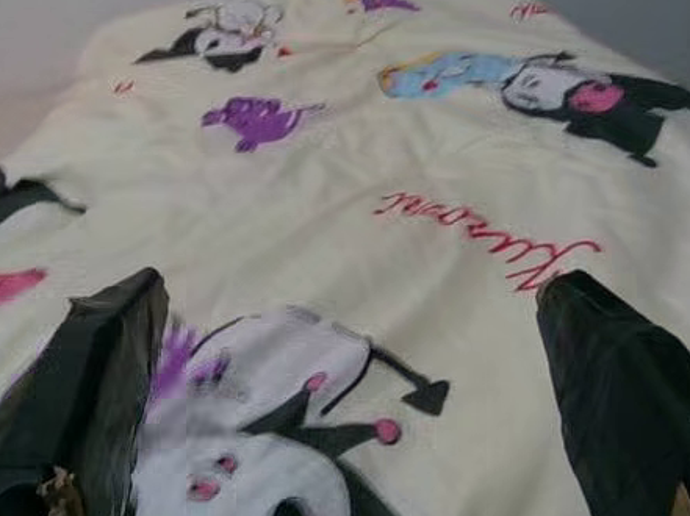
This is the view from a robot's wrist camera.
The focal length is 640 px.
lens-to-spot at <668, 418> distance:
3.0 inches
which nearer the spot at <564, 160> or the spot at <568, 366>:
The spot at <568, 366>
depth reading for the spot at <465, 208>:
15.6 inches
the spot at <390, 93> z distance from camera:
22.9 inches
the spot at <315, 451> camera distance:
10.0 inches
